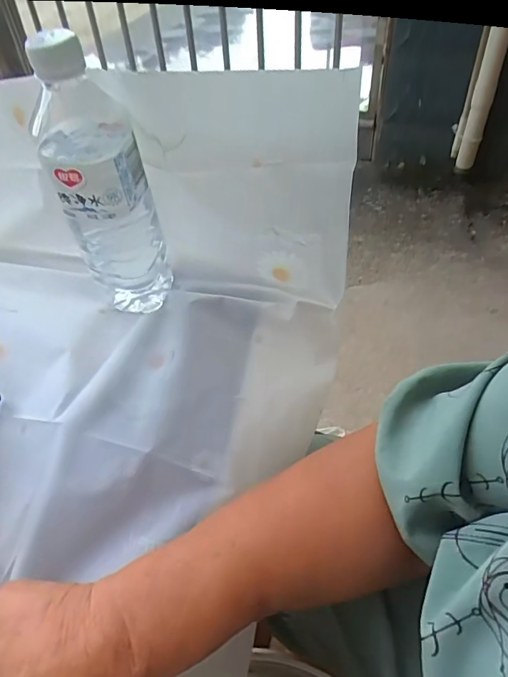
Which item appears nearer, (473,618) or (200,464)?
(473,618)

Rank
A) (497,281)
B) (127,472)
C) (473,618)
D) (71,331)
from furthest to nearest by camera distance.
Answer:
1. (497,281)
2. (71,331)
3. (127,472)
4. (473,618)

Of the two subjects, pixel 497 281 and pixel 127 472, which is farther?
pixel 497 281

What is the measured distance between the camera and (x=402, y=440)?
0.28 metres

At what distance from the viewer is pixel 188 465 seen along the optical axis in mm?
327

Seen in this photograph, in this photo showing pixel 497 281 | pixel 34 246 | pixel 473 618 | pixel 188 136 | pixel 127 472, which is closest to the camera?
pixel 473 618

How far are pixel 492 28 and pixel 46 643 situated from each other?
1231 millimetres

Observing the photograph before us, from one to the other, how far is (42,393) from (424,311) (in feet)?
3.12

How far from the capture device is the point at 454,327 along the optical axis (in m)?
1.09

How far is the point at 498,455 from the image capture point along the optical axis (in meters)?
0.24

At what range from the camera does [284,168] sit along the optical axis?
34.7 cm

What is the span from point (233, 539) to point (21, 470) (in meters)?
0.16

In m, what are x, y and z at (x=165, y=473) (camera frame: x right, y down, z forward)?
(-0.058, 0.088, 0.321)

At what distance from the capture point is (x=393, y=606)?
0.34m

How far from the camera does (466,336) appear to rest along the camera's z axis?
1.08 meters

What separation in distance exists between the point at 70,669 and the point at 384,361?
90.5cm

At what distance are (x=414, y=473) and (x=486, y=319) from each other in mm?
948

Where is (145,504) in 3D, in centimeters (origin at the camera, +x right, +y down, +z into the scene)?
(-6.9, 10.5, 31.1)

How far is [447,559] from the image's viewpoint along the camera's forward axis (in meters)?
0.25

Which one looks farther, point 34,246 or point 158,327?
point 34,246

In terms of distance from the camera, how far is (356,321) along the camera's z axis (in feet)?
3.67

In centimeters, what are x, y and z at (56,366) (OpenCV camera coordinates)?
(-15.3, 2.2, 38.1)

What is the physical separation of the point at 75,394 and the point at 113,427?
4.2cm
